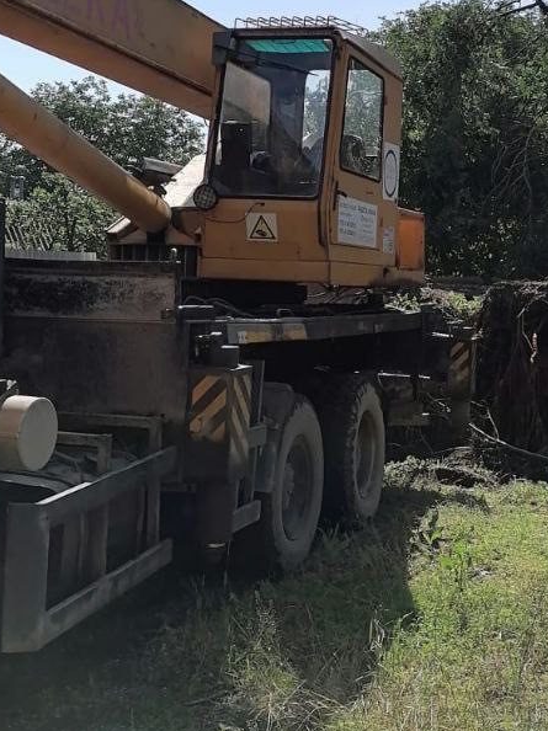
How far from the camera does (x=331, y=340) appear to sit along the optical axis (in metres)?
8.17

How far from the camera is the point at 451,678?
4.89 metres

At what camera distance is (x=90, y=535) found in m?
4.72

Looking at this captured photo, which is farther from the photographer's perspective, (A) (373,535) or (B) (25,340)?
(A) (373,535)

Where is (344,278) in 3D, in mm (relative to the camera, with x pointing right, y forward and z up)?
(478, 7527, 592)

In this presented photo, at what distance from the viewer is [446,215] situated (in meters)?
20.7

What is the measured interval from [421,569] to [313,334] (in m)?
1.56

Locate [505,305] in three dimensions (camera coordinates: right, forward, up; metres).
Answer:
(2.26, 10.74, 0.58)

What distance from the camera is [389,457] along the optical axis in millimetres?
10608

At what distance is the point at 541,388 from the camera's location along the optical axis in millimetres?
10312

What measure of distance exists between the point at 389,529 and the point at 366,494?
0.39 metres

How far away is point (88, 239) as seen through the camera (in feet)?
47.6

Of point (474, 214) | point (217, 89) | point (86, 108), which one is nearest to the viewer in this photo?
point (217, 89)

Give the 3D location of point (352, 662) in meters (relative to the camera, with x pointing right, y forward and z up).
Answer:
(0.37, 5.22, -1.35)

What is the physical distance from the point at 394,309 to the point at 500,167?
11.8 m

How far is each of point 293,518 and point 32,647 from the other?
9.95 feet

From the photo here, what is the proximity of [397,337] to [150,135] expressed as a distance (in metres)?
29.3

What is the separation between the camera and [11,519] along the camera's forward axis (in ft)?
13.6

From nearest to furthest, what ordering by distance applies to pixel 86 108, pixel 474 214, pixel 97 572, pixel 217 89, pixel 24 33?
pixel 97 572 → pixel 24 33 → pixel 217 89 → pixel 474 214 → pixel 86 108

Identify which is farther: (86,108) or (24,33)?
(86,108)

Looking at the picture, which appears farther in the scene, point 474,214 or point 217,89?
point 474,214

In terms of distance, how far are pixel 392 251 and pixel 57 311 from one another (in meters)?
3.74

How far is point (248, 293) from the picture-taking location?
305 inches
